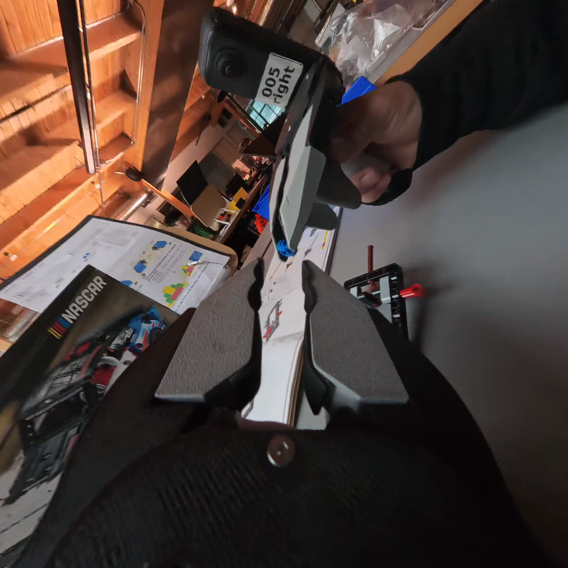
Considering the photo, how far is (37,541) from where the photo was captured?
42mm

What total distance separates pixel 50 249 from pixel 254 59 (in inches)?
28.38

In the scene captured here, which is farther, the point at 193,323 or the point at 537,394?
the point at 537,394

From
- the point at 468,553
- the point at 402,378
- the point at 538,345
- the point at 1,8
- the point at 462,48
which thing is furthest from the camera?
the point at 1,8

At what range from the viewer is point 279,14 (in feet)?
16.36

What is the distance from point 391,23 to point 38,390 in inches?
36.12

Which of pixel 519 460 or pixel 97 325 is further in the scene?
pixel 97 325

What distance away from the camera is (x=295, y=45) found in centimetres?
18.8

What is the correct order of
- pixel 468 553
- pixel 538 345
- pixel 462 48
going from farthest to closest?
pixel 462 48 → pixel 538 345 → pixel 468 553

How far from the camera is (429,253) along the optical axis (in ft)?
0.69

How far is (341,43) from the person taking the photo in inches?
23.00

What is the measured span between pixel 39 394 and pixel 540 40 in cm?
60.6

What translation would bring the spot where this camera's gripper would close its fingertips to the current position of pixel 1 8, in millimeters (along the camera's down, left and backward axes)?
(-2621, 2698, -2127)

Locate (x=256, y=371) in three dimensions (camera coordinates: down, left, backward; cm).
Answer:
(2.8, 0.9, -7.8)

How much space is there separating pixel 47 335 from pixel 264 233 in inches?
25.19

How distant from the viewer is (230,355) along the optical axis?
0.245ft

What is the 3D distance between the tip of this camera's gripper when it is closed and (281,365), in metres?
0.16

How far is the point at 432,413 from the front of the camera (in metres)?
0.06

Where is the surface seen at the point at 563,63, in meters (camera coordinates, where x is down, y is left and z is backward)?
(-0.155, -0.197, -0.168)

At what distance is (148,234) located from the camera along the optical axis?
618 mm

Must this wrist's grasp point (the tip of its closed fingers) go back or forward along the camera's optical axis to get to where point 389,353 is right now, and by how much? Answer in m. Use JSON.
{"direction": "back", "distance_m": 0.077}

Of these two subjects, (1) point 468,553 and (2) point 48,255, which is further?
(2) point 48,255

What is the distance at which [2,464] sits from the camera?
0.29 m

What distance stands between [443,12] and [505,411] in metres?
0.60

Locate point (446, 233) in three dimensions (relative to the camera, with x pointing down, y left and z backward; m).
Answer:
(-0.044, -0.142, -0.208)

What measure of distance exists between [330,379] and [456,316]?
0.14m

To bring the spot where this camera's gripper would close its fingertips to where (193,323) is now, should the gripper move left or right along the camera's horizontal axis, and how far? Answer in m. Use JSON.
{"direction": "left", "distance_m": 0.033}
